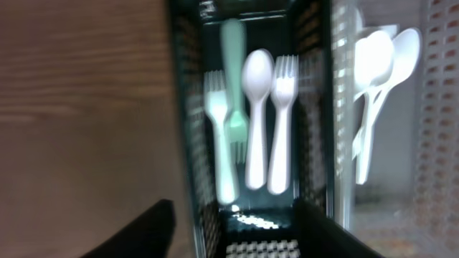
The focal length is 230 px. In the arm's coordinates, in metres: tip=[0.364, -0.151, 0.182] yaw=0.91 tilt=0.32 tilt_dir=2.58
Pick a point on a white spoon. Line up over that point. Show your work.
White spoon: pixel (257, 70)
Going straight down, the gripper lands at: (234, 137)
Offset right in the picture ≈ 0.025 m
Offset up in the picture ≈ 0.077 m
Picture right, in the arm's axes = (cos(yaw), sin(yaw)) = (cos(0.91), sin(0.91)) = (0.614, 0.790)
Picture up, in the arm's axes = (-sin(yaw), cos(yaw)) = (-0.790, 0.614)
Move = offset right × picture right + offset up × picture up = 0.025 × (0.614, 0.790) + 0.077 × (-0.790, 0.614) = (-0.045, 0.067) m
New position = tip + move = (0.364, -0.151) + (-0.045, 0.067) = (0.319, -0.084) m
Length of the move = √((-0.045)² + 0.067²) = 0.081 m
Already lined up (within 0.02 m)? 0.081 ≥ 0.02, so no
